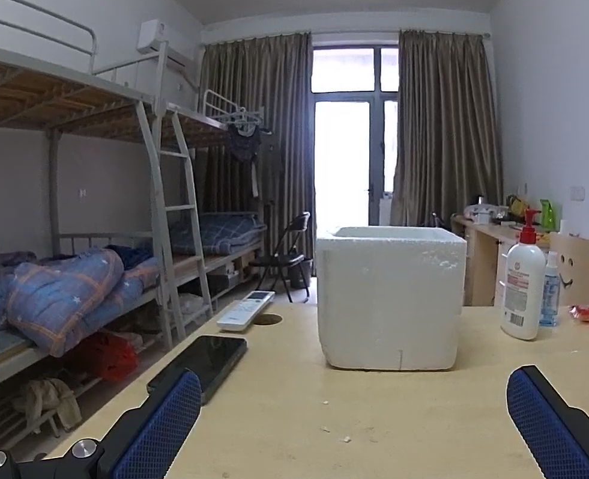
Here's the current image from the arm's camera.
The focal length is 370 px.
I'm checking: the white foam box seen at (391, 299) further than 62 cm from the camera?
No.

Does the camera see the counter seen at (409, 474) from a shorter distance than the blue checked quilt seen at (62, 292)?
Yes.

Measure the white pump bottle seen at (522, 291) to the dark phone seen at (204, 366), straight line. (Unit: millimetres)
440 mm.

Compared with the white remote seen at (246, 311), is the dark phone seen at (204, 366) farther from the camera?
No.

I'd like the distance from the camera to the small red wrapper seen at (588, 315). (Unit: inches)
18.6 in.

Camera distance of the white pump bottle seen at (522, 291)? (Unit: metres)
0.452 m.

